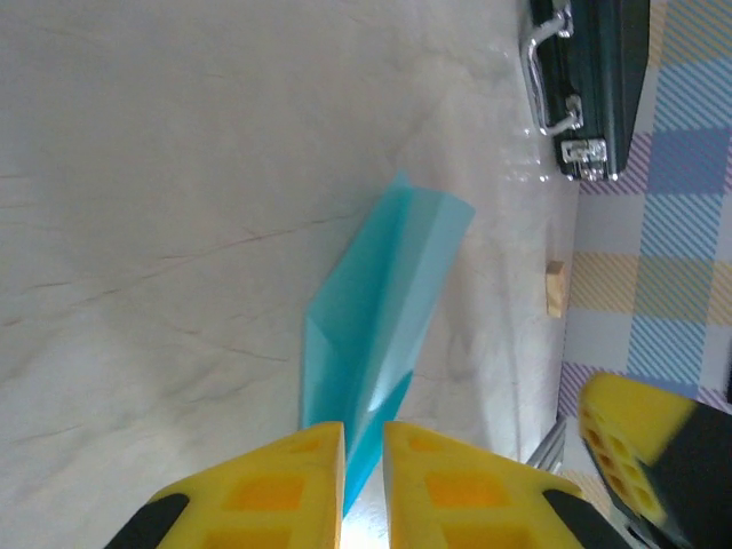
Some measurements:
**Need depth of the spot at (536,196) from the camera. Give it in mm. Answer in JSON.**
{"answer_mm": 449}

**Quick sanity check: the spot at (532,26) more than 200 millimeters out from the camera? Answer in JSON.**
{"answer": true}

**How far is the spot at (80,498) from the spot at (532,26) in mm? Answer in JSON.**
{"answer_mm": 426}

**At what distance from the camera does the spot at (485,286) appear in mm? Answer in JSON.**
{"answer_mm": 353}

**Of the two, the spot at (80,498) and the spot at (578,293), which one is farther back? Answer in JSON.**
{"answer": "spot at (578,293)"}

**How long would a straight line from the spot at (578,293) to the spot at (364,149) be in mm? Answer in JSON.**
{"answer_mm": 593}

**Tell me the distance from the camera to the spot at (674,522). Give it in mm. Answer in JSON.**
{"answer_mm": 180}

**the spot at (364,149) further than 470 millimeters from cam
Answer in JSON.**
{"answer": false}

